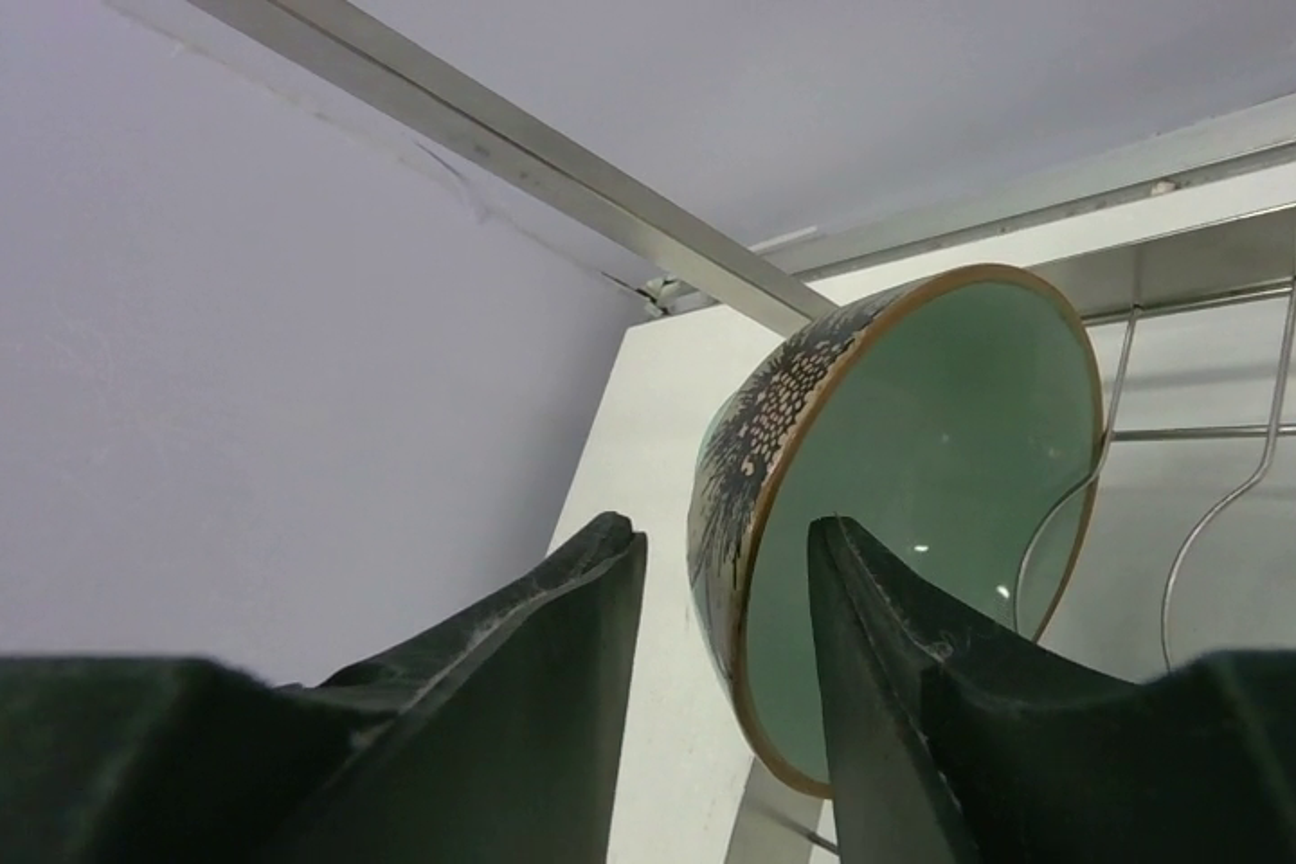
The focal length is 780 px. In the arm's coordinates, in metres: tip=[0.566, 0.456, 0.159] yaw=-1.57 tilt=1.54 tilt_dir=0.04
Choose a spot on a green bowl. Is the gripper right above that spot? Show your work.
Green bowl: pixel (911, 422)
Spot straight below the gripper: (723, 526)
Error right in the image ≈ 0.013 m
Error up in the image ≈ 0.044 m
Image right, in the arm's axes = (cos(yaw), sin(yaw)) = (cos(-1.57), sin(-1.57)) = (0.001, -1.000)
Image up, in the arm's axes = (-sin(yaw), cos(yaw)) = (1.000, 0.001)
Move = error right × image right + error up × image up = 0.013 × (0.001, -1.000) + 0.044 × (1.000, 0.001) = (0.044, -0.013) m
New position = tip + move = (0.566, 0.456) + (0.044, -0.013) = (0.610, 0.443) m
Length of the move = √(0.044² + (-0.013)²) = 0.046 m
Lined up (within 0.02 m)? 0.046 ≥ 0.02, so no
